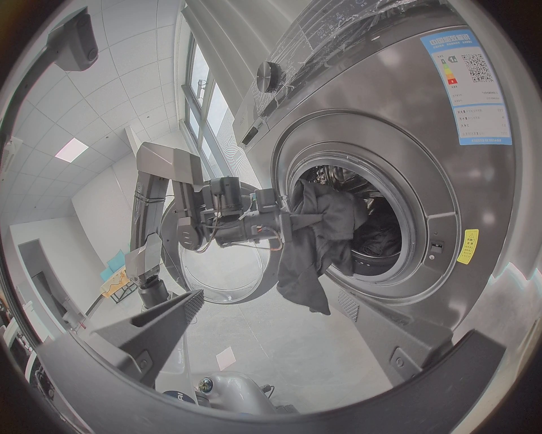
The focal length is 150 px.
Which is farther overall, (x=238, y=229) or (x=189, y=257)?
(x=189, y=257)

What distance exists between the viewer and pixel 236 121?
1.328ft

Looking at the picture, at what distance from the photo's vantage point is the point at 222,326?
2.310 ft

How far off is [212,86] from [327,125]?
7.232 feet

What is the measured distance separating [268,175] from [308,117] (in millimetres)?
241

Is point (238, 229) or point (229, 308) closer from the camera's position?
point (238, 229)

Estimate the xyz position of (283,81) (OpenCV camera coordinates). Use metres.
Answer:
(0.020, -0.220, 0.185)

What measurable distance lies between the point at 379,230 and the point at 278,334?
0.597m

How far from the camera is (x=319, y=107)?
17.8 centimetres

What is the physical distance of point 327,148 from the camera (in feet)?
0.722

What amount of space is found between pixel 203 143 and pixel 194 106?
1.056 metres

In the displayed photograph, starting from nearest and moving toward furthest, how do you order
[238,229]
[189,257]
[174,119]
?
[238,229], [189,257], [174,119]

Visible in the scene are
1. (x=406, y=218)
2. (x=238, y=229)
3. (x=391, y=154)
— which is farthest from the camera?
(x=238, y=229)

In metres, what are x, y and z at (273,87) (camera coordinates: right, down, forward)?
(0.005, -0.226, 0.206)

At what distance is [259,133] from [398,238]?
47.5cm

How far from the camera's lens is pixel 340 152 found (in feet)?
0.669

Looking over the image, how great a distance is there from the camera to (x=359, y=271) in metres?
0.329

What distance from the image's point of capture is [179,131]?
328.0 cm

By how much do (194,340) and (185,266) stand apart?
64.4 centimetres

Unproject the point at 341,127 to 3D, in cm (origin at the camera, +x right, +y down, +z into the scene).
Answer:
(9.9, -12.6, 17.6)

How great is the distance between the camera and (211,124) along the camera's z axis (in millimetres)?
2205

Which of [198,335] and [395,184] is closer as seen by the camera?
[395,184]

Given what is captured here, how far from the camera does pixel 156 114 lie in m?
2.217
